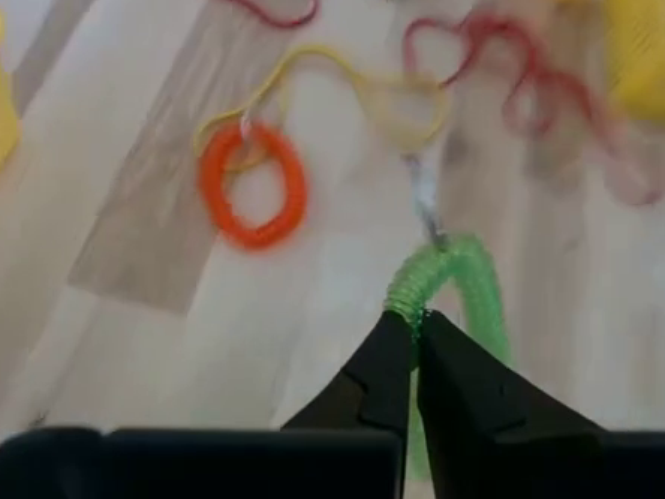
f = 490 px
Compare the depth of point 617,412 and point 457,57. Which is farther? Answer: Point 457,57.
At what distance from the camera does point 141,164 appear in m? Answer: 0.209 metres.
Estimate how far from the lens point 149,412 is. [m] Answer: 0.182 metres.
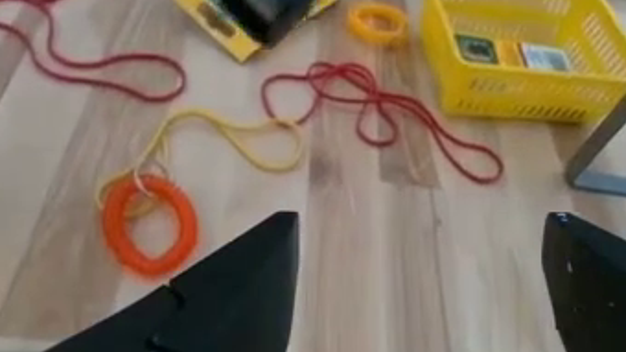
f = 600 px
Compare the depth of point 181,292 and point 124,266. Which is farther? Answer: Point 124,266.
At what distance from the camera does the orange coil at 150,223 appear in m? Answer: 0.317 metres.
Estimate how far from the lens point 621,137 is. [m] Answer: 0.433 metres.
